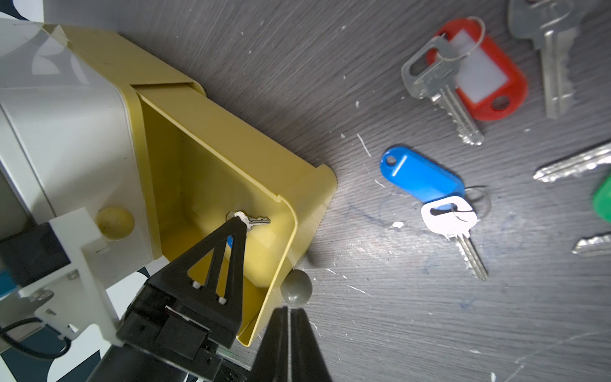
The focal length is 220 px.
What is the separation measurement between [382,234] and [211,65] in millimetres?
202

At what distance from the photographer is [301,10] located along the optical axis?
14.2 centimetres

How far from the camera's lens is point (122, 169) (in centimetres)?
17.3

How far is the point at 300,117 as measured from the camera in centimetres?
17.0

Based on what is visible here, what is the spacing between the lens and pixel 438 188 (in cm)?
13.4

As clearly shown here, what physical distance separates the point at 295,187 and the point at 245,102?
10.3 cm

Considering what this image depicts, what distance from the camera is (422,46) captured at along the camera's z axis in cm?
11.6

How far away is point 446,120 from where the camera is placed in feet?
0.399

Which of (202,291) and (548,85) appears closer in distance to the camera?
(548,85)

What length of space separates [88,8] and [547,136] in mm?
499

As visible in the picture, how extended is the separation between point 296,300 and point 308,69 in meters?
0.164

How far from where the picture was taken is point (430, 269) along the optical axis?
15.6 cm

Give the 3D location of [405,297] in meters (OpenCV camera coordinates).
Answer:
(0.076, 0.076, 0.175)

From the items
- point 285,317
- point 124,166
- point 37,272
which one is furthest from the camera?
point 124,166

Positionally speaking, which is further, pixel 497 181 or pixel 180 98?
pixel 180 98

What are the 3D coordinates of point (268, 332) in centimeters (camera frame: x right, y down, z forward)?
(-1.3, 4.6, 7.8)

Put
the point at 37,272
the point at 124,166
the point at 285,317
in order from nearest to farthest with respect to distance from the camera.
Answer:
the point at 285,317, the point at 37,272, the point at 124,166

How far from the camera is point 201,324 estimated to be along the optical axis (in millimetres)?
136

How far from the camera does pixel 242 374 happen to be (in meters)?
0.423

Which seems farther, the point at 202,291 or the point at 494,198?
the point at 202,291

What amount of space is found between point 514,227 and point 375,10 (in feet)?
0.427

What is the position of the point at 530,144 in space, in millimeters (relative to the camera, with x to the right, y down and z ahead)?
(103, -20, 108)

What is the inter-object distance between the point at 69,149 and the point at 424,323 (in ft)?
0.904
